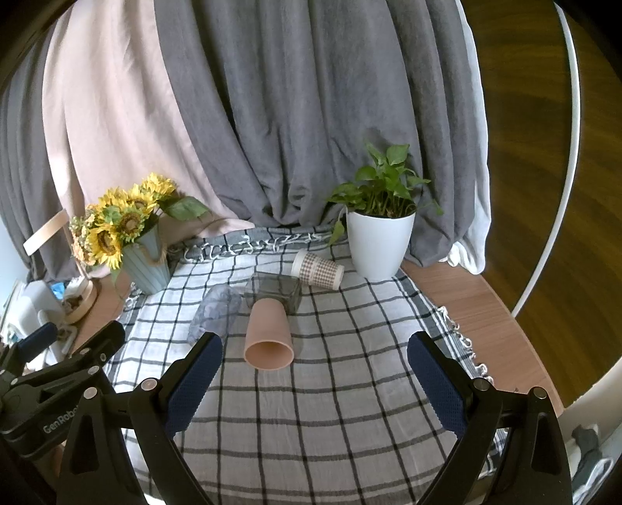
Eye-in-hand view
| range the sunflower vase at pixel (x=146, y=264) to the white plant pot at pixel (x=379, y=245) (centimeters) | 51.0 |
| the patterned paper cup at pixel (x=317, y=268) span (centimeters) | 10.0 |
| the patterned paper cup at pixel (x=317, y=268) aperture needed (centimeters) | 5.9 |
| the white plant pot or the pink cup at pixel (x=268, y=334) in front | pink cup |
